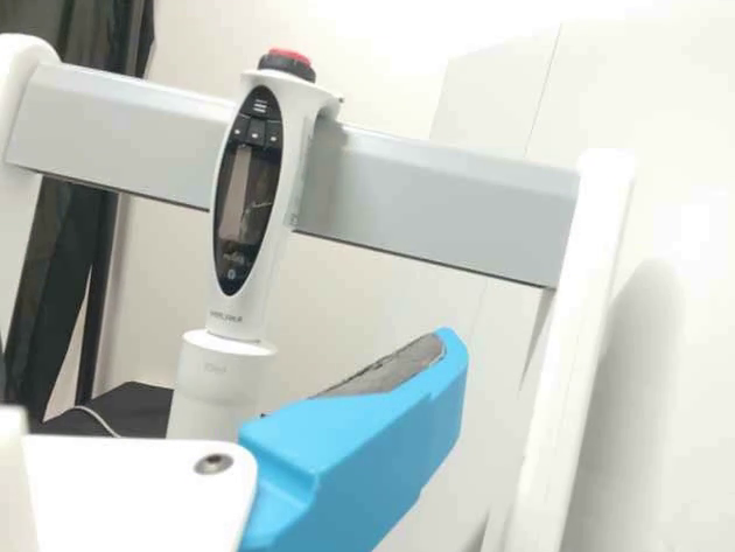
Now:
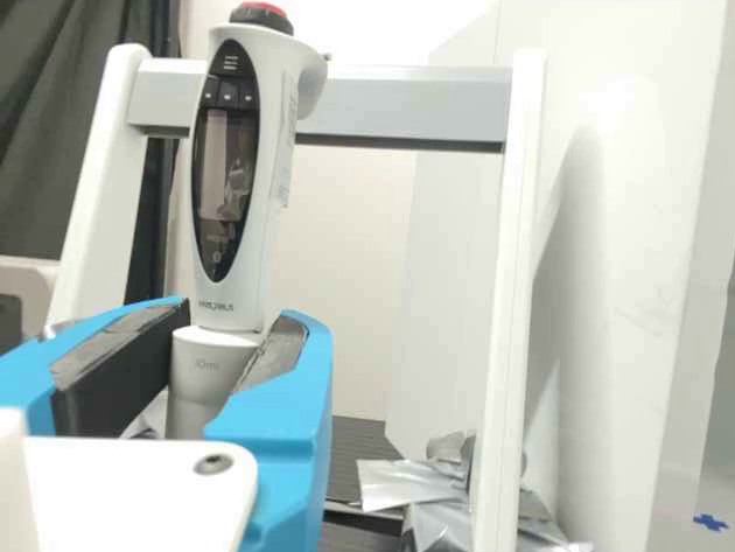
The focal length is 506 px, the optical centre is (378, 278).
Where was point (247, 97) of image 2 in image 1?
moved
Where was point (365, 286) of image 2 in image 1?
[338, 275]
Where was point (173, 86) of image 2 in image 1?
[79, 114]
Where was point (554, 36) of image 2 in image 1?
[635, 111]
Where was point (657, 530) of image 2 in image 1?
out of view
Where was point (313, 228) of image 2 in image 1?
hidden
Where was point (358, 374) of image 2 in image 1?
[319, 367]
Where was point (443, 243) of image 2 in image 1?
[436, 314]
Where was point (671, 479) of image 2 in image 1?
out of view
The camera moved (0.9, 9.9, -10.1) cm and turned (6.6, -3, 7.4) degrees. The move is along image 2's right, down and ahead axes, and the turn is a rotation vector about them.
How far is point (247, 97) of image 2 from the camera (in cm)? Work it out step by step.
Same point in image 1: it moved, so can't triangulate
Depth by eye ≈ 11.3 cm
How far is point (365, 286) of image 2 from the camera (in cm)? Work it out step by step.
Same point in image 1: (338, 275)
Lens distortion: small
Without the rotation = (338, 275) rotated by (-6.6, 3, -7.4) degrees = (368, 337)
Disparity in y = 337 − 286 = 51 px
Pixels from centre = 337 − 278 = 59 px
Depth = (focal length × move down − pixels from centre × move ahead) ÷ disparity = (506 × 9.9 − 59 × (-10.1)) ÷ 51 = (5009.4 − (-595.9)) ÷ 51 = 5605.3 ÷ 51 = 109.9 cm
